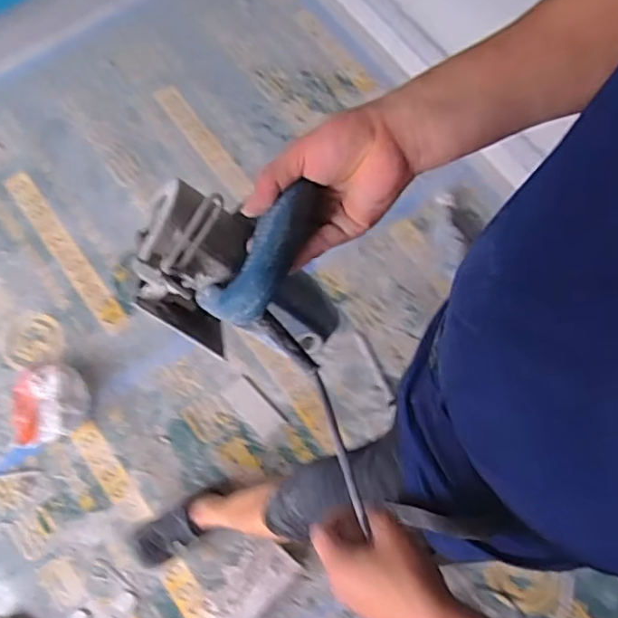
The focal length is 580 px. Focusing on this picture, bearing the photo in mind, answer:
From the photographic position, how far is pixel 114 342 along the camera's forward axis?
4.635 ft

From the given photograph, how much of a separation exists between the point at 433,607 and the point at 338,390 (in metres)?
1.02

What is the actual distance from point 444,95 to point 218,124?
136.4cm

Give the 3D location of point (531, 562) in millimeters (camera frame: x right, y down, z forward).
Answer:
(209, 245, 560)

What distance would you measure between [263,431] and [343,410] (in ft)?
0.64

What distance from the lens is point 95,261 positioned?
4.831 feet

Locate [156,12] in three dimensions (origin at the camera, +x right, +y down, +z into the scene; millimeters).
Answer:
(-465, -841, 1833)

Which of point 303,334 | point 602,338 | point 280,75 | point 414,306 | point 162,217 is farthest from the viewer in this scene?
point 280,75

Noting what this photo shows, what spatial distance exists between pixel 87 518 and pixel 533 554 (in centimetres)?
101.3

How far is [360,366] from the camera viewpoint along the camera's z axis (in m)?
1.46

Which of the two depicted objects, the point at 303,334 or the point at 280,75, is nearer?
the point at 303,334

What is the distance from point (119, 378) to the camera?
1.34 m

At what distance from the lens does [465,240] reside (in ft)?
5.27

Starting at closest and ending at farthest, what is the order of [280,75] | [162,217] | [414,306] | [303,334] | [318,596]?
[162,217] → [303,334] → [318,596] → [414,306] → [280,75]

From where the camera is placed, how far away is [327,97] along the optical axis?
1.80 meters

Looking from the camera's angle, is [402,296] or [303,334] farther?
[402,296]

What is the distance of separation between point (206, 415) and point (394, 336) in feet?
1.69

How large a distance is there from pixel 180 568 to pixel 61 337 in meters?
0.63

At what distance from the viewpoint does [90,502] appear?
4.050ft

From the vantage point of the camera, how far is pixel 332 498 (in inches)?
31.94

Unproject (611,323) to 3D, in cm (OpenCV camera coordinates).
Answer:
(13.6, 1.1, 29.8)

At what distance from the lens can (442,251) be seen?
1.60 meters
